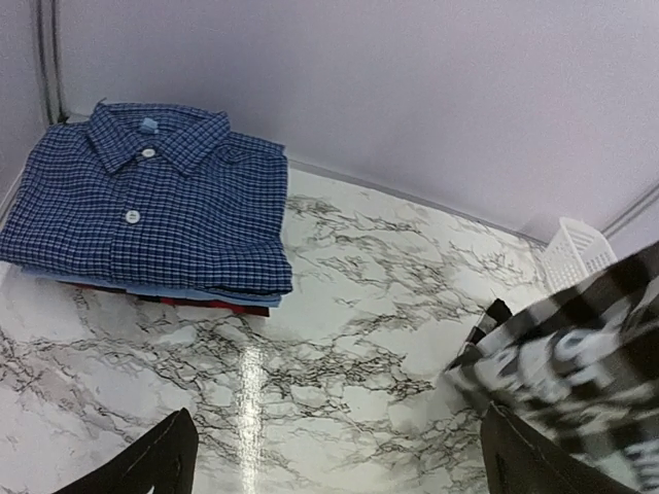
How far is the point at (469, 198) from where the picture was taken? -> About 62.3 centimeters from the camera.
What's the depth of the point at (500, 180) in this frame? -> 58.8 centimeters.
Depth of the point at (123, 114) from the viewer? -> About 32.9 centimeters from the camera.
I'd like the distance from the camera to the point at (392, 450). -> 33.7 centimeters from the camera.
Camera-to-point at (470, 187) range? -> Its depth is about 60.3 centimeters.
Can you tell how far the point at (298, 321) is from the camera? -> Depth: 38.3 centimeters.
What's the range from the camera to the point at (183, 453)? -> About 8.3 centimeters from the camera.
